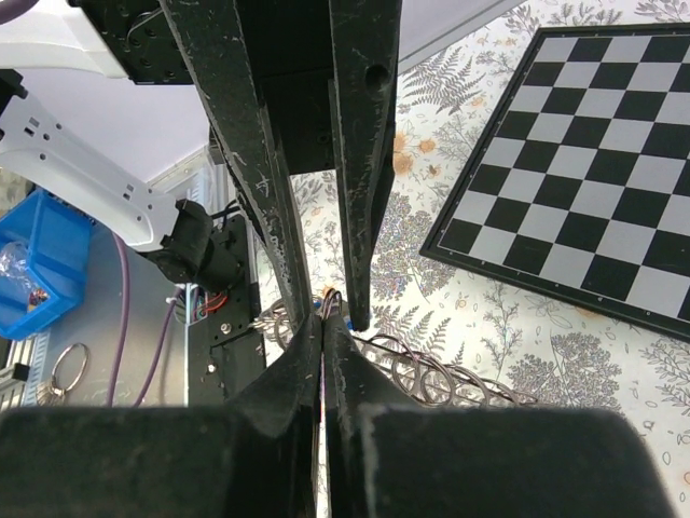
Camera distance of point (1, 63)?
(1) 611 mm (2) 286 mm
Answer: 2
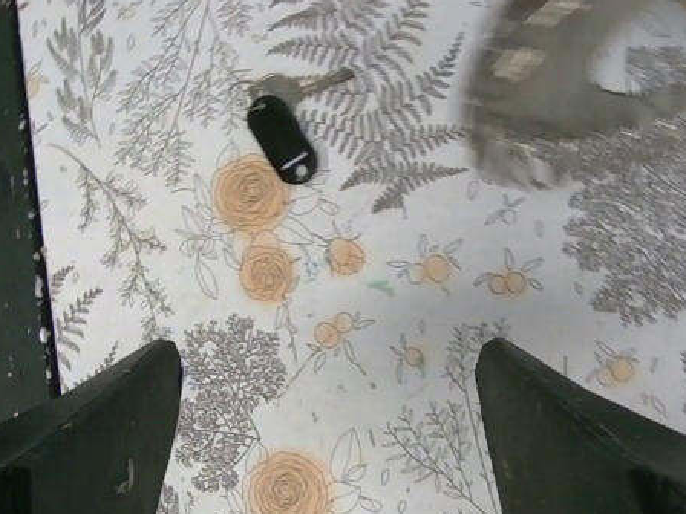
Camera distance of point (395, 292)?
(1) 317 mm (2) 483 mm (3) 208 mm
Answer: 1
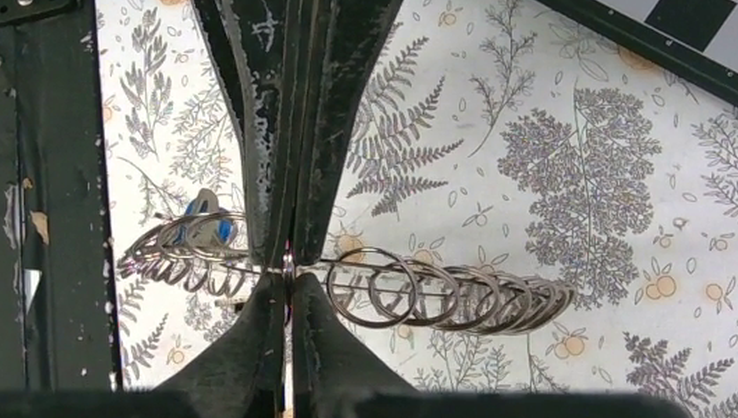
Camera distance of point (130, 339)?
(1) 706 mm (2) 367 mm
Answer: 2
